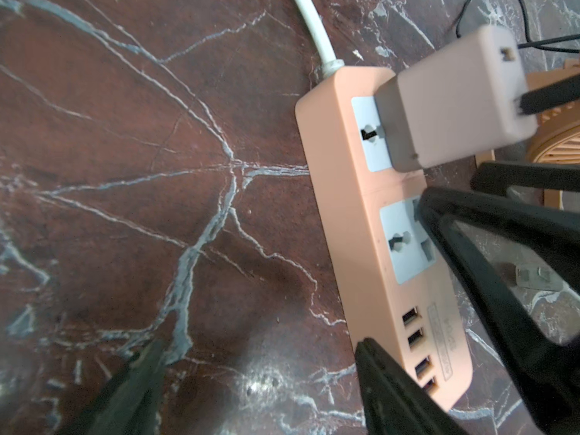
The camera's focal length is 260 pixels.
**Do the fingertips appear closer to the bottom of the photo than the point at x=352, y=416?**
no

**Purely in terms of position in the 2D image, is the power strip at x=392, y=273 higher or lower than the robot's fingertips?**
higher

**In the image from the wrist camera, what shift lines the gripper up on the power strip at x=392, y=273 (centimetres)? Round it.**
6 cm to the right, then 1 cm up

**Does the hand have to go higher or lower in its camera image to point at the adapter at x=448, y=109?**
up

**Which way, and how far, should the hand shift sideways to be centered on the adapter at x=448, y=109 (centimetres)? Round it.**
7 cm to the right

